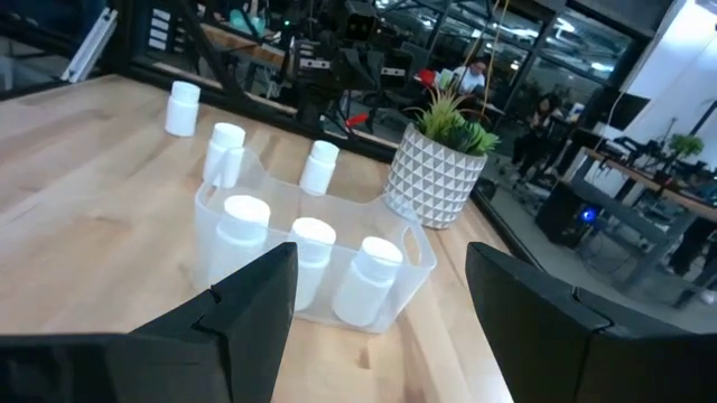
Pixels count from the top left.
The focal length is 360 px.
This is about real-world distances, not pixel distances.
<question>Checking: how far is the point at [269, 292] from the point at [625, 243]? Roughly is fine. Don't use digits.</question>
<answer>Three thousand eight hundred forty-six millimetres</answer>
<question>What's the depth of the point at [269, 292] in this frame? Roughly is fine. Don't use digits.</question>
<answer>Seventy-eight millimetres</answer>
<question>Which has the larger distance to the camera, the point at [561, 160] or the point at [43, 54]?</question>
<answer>The point at [561, 160]</answer>
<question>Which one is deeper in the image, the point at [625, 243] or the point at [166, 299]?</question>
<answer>The point at [625, 243]</answer>
